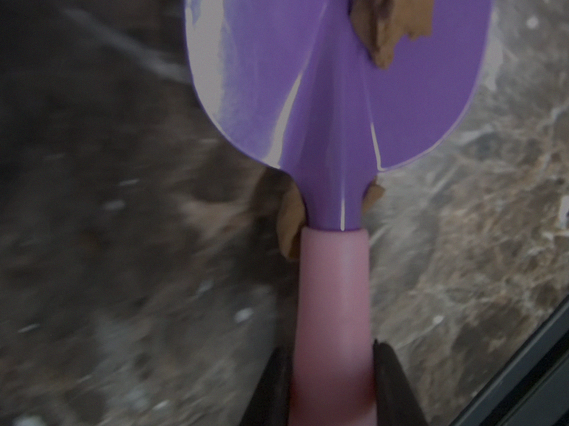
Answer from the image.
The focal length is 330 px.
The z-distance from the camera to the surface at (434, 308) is 12.0cm.
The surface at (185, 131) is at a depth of 9.8cm.
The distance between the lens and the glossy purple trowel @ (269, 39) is 7.6cm.
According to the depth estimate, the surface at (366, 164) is 8.1cm from the camera.
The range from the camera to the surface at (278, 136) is 8.4cm.
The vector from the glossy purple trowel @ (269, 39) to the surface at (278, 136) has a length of 2.2cm.
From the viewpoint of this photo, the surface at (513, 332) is 12.3cm away.
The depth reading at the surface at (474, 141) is 9.5cm.
